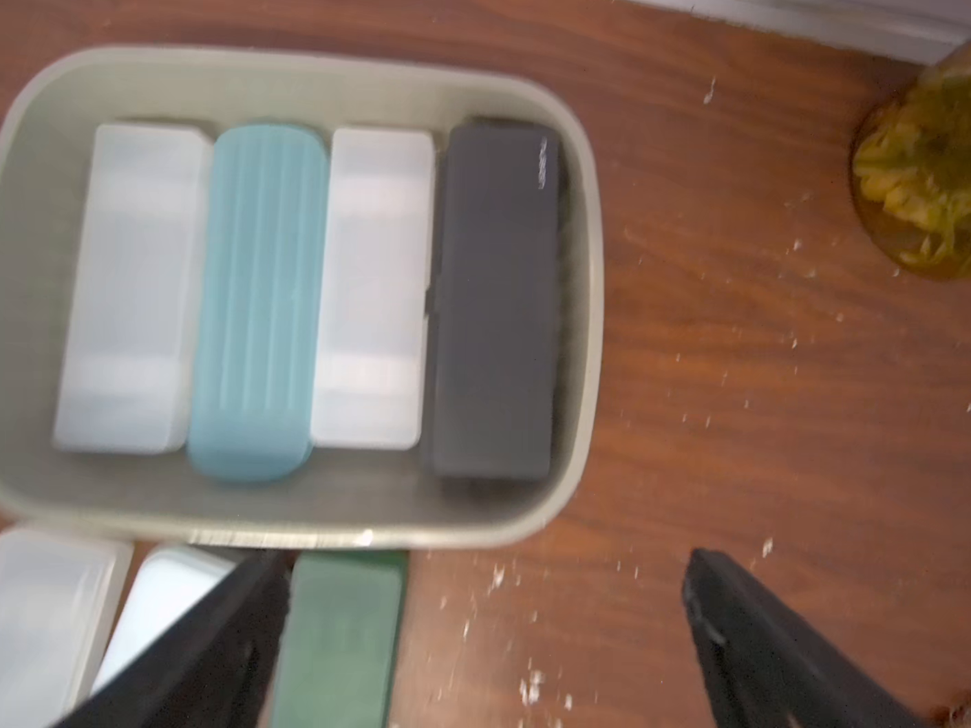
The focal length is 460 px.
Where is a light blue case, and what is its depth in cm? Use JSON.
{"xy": [254, 359], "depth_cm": 30.0}
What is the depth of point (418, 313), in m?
0.303
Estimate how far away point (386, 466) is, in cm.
30.8
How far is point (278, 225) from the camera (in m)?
0.311
